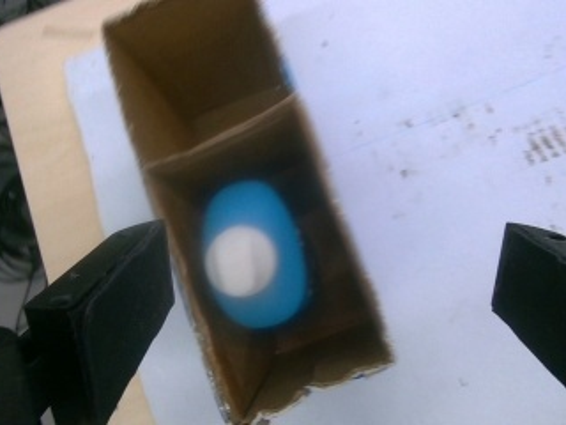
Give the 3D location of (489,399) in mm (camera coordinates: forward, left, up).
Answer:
(337, -185, -168)

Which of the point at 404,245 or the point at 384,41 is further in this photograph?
the point at 384,41

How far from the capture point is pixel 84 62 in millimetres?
439

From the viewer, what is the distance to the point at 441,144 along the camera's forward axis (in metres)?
0.37

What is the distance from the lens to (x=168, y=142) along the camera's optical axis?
0.29 meters

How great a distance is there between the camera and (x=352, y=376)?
194 millimetres

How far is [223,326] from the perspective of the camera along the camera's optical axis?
0.778 feet

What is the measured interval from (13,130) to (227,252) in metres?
0.42

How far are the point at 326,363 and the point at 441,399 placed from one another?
0.551 feet

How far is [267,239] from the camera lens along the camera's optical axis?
0.598ft

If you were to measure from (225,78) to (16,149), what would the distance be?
28.2cm

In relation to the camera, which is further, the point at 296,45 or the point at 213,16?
the point at 296,45

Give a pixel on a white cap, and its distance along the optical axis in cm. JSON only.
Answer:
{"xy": [255, 257], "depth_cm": 17.2}

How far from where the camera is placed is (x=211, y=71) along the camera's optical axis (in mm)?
326

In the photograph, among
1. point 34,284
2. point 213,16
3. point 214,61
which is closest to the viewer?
point 213,16

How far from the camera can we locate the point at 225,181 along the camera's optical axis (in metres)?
0.29

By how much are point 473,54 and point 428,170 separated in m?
0.13

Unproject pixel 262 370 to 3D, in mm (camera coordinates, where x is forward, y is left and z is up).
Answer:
(283, 15, -117)
